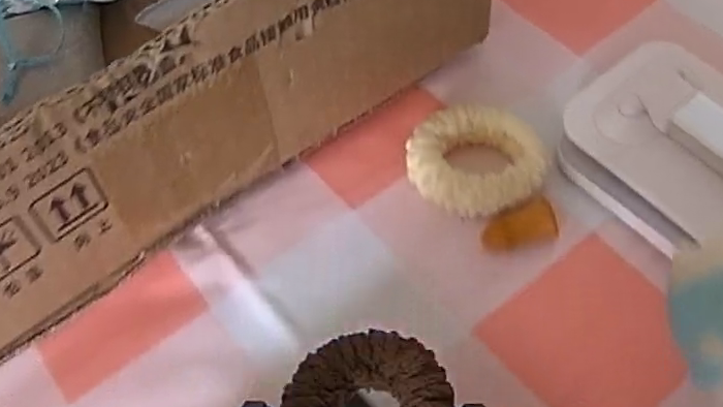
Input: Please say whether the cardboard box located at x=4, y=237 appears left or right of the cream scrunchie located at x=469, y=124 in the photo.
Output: left
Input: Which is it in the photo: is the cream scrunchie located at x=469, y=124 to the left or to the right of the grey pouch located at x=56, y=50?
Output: right
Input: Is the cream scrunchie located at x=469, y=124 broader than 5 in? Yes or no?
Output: no
